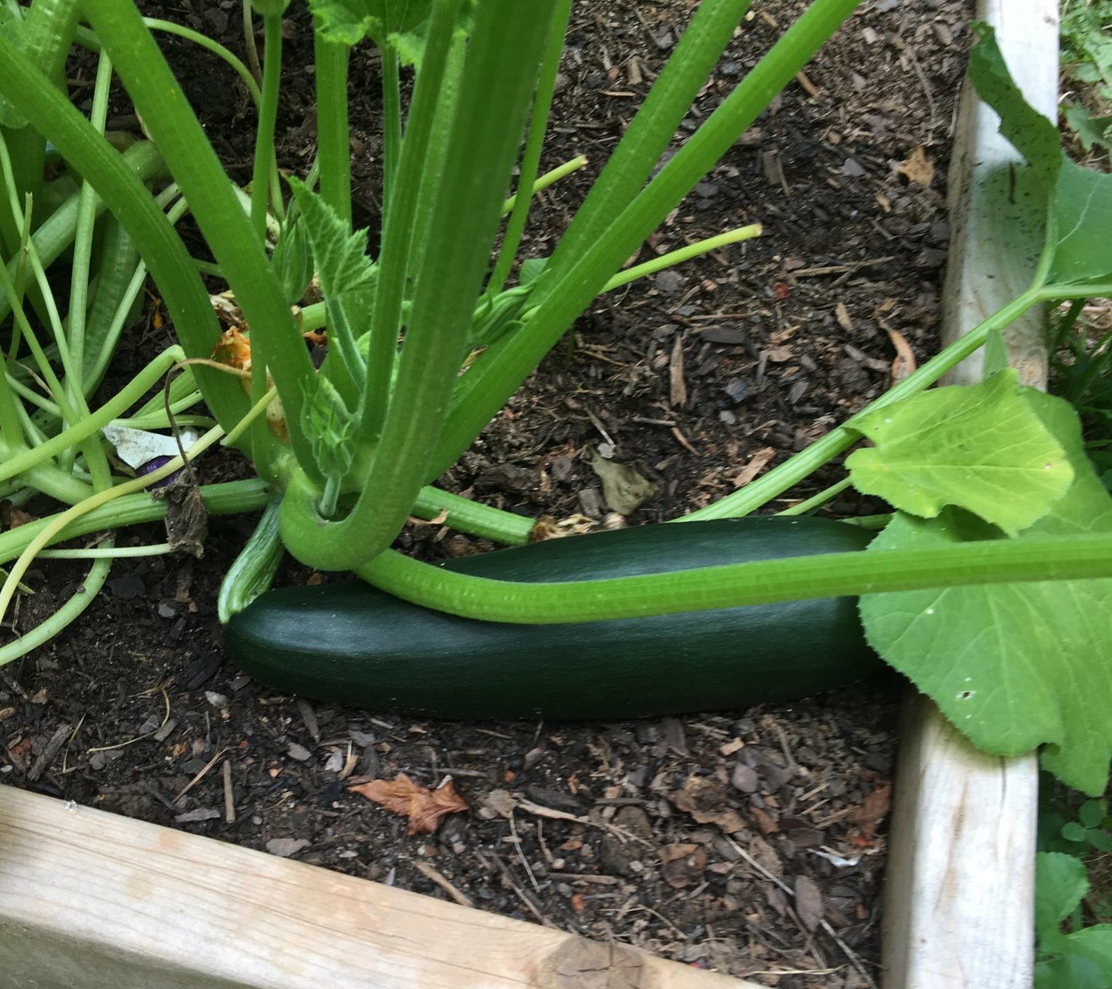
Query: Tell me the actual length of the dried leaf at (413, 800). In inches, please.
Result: 2.5 inches
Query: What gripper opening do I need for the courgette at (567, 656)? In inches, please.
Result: 3.7 inches
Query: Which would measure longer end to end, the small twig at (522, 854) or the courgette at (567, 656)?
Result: the courgette
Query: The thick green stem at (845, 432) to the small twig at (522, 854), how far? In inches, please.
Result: 11.5 inches
